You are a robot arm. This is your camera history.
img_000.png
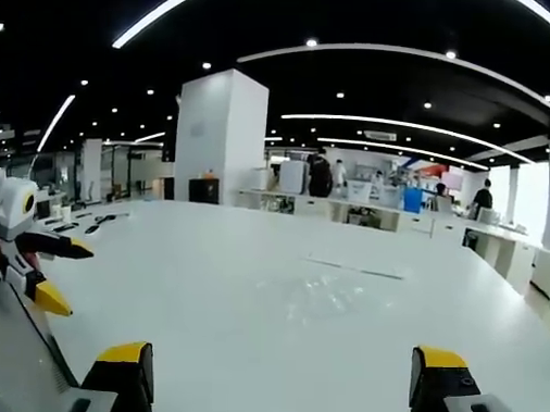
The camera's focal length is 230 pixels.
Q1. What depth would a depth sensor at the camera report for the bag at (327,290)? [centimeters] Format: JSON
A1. {"answer_cm": 45.4}

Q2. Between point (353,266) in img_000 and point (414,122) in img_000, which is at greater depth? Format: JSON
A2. {"answer": "point (414,122) in img_000"}

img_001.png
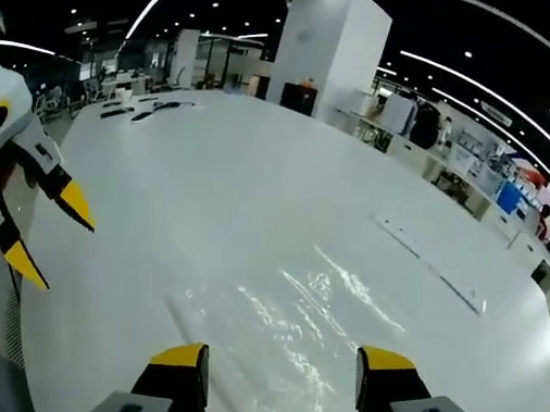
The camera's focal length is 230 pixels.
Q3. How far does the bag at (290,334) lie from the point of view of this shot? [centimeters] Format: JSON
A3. {"answer_cm": 20.5}

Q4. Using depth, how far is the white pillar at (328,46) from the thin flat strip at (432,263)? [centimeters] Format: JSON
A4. {"answer_cm": 275.2}

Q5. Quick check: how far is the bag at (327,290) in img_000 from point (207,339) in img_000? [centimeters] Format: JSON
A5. {"answer_cm": 27.7}

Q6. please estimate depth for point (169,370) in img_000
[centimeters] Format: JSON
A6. {"answer_cm": 20.3}

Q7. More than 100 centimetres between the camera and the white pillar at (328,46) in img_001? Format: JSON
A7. {"answer": true}

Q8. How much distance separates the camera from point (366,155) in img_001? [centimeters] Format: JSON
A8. {"answer_cm": 88.5}

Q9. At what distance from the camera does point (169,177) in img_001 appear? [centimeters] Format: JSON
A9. {"answer_cm": 40.2}

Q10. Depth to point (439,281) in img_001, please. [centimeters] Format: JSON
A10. {"answer_cm": 32.9}

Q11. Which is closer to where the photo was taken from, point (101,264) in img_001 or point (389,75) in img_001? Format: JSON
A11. {"answer": "point (101,264) in img_001"}

